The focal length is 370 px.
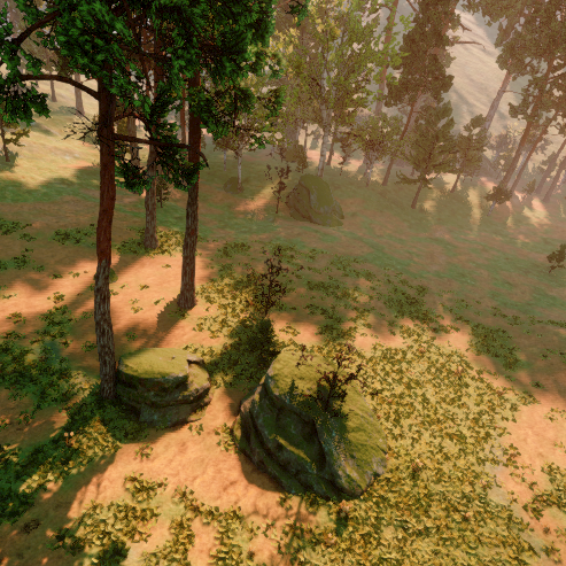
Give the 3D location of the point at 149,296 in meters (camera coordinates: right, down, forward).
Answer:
(-10.07, 1.10, 27.27)

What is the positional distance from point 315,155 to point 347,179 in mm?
17973

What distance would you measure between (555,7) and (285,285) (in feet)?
180

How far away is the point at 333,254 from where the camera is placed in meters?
39.8

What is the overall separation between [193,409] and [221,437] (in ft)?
6.95

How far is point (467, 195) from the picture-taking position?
6339cm

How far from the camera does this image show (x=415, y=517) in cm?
1587

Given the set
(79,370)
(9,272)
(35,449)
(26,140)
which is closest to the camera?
(35,449)

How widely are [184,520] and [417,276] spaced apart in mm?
32039

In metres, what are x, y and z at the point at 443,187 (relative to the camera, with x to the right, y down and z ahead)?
(26.74, -15.70, 63.84)

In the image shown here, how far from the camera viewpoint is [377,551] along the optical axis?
567 inches

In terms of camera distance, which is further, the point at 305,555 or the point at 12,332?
the point at 12,332

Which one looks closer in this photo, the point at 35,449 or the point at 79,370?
the point at 35,449

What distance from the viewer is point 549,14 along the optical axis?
174 feet

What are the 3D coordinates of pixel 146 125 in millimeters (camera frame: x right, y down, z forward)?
(-5848, -6640, 15886)

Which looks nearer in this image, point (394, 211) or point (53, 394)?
point (53, 394)

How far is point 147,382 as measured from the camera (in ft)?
56.7

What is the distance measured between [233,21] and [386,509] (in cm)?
1897

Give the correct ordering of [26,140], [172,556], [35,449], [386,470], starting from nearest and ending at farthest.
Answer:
[172,556] → [35,449] → [386,470] → [26,140]

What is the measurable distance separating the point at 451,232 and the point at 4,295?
51.6 m

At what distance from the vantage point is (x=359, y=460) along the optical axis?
17.0 meters

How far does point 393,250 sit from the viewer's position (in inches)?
1728

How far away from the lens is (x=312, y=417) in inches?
669
